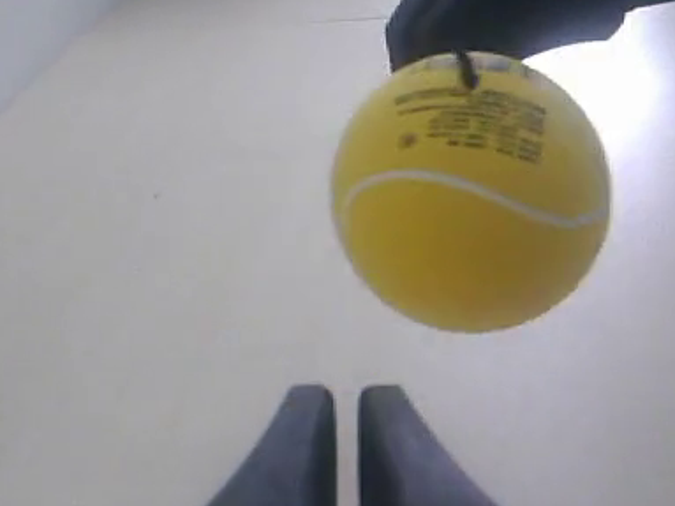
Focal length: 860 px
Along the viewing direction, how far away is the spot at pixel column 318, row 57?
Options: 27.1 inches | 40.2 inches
27.1 inches
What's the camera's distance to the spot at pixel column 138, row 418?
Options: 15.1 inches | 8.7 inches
15.1 inches
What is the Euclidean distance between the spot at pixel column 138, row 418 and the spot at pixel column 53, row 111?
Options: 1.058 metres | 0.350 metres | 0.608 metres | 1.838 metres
0.350 metres
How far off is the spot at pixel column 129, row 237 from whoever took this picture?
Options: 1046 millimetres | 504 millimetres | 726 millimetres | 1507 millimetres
504 millimetres
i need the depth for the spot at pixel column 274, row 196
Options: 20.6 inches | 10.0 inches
20.6 inches
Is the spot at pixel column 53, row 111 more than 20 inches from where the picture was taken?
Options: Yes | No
Yes
